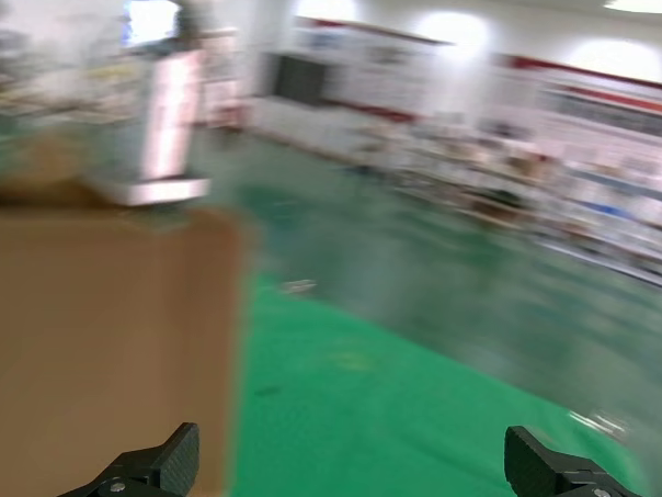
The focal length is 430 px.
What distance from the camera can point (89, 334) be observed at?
0.950 feet

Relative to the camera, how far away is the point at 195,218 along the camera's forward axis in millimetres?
294

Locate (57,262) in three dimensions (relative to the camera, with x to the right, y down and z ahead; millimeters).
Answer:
(-176, 9, 272)

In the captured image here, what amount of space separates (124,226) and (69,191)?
50 millimetres

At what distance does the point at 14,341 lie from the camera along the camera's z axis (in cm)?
27.3

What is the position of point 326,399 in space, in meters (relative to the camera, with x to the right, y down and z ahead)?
(-0.007, 0.206, 0.583)

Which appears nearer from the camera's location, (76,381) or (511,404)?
(76,381)

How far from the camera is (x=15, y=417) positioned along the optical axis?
28.7cm

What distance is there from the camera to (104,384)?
305mm

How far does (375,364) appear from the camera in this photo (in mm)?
710

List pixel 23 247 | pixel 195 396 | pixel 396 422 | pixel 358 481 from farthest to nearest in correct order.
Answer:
pixel 396 422 → pixel 358 481 → pixel 195 396 → pixel 23 247

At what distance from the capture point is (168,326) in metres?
0.307

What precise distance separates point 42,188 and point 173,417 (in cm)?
19.3

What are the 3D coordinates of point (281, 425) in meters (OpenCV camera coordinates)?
(-0.060, 0.212, 0.513)

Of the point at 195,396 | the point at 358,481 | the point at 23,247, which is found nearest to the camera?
the point at 23,247

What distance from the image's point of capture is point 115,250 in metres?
0.278

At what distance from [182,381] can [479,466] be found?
41.2cm

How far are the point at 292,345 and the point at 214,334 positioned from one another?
381mm

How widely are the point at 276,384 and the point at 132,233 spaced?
0.367 m

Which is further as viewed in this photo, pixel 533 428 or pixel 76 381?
pixel 533 428

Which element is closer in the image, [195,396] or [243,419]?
[195,396]

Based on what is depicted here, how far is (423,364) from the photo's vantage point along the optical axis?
2.498 ft

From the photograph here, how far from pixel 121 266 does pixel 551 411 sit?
73.6cm
